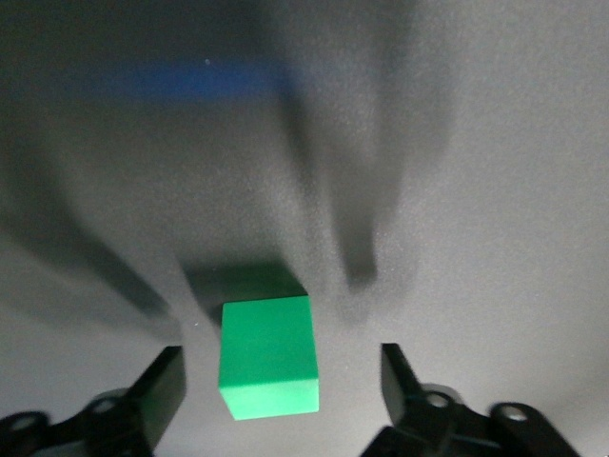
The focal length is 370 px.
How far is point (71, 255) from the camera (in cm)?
11.9
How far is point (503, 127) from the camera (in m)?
0.100
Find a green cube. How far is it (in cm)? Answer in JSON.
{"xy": [269, 375], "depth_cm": 12.8}
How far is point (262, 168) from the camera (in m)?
0.102
